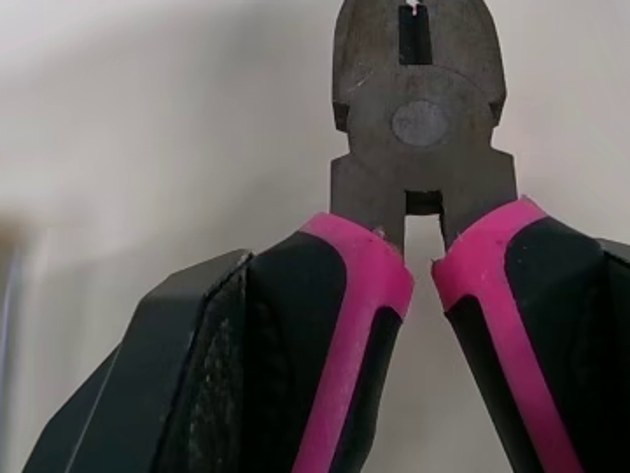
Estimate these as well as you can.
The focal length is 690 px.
The nearer to the camera, of the pliers at pixel (417, 60) and the spot at pixel (233, 44), is the pliers at pixel (417, 60).
In this image, the depth of the spot at pixel (422, 160) is roughly 8.9 cm.
The segment joining the pliers at pixel (417, 60) and the spot at pixel (7, 391) has a length of 9.3 cm.
From where the picture was taken, the spot at pixel (499, 393) is about 7.2 cm away.
